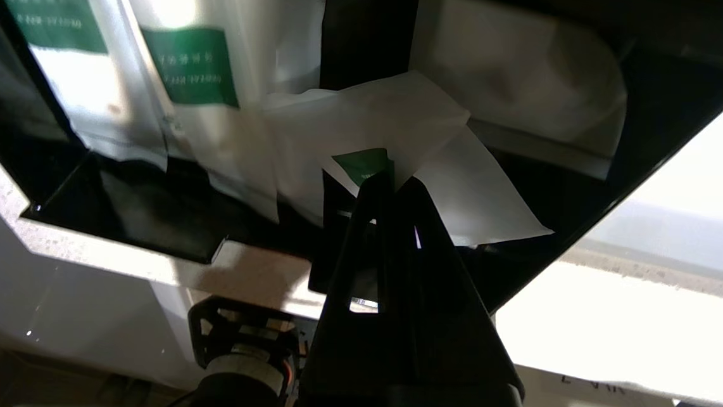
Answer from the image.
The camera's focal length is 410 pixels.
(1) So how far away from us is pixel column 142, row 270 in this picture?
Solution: Approximately 30.9 centimetres.
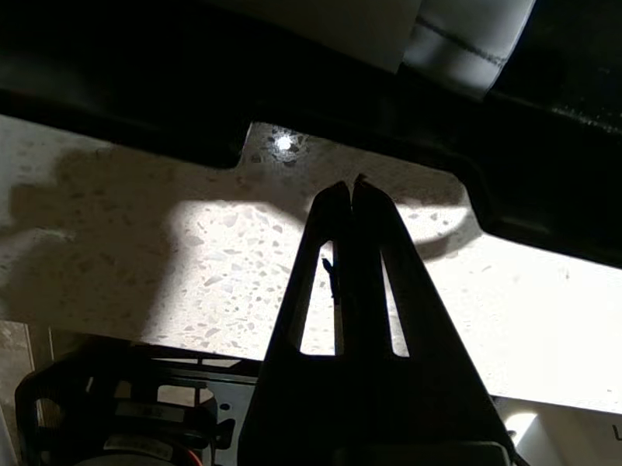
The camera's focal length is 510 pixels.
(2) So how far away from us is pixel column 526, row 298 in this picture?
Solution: Approximately 18.4 centimetres.
